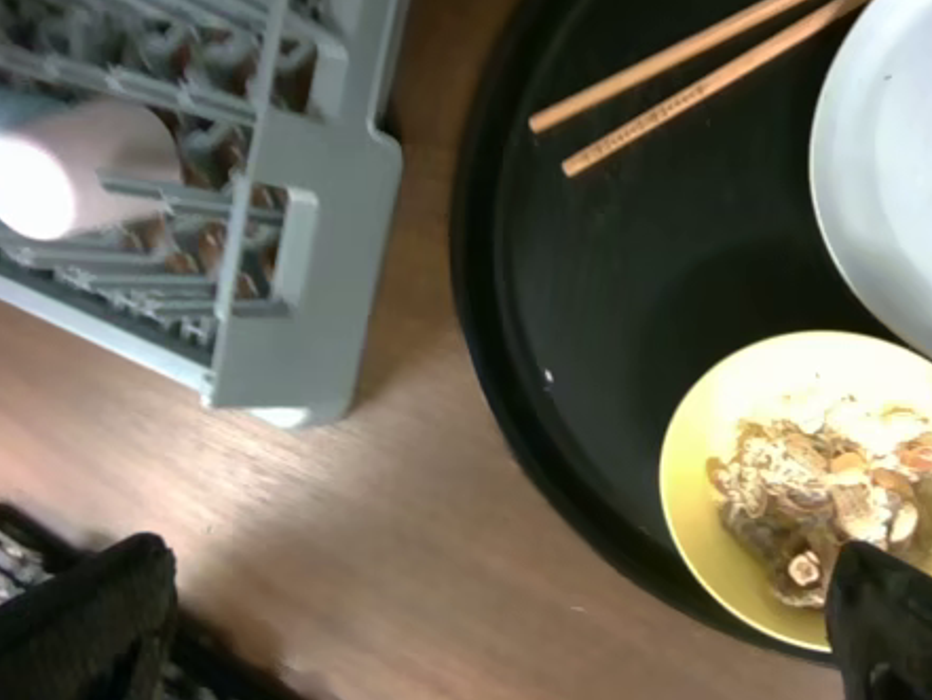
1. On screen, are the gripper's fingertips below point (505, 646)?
No.
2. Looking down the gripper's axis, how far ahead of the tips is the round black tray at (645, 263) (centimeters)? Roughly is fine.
Roughly 24 cm.
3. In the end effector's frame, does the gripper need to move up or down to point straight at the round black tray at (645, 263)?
Down.
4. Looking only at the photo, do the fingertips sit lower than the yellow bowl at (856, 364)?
Yes.
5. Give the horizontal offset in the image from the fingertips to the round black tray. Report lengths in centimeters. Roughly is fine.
Right by 7 cm.
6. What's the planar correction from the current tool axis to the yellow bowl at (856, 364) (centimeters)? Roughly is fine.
Right by 14 cm and down by 5 cm.
